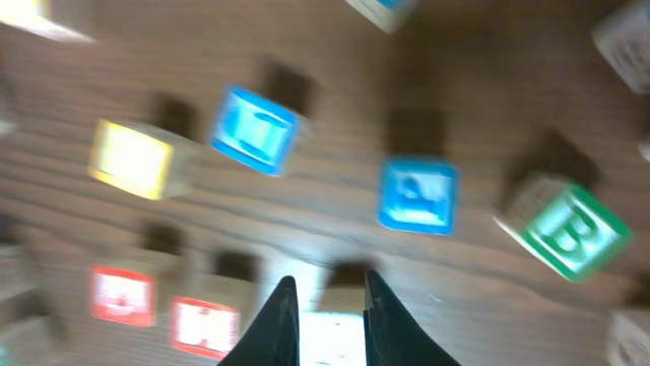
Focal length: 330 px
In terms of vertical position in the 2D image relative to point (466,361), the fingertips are further up.
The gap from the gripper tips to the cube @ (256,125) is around 85 mm.
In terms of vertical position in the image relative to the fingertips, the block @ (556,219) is further up.
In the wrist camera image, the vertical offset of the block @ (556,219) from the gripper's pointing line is 3 mm up.
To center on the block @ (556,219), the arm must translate right.
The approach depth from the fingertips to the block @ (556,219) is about 42 mm.
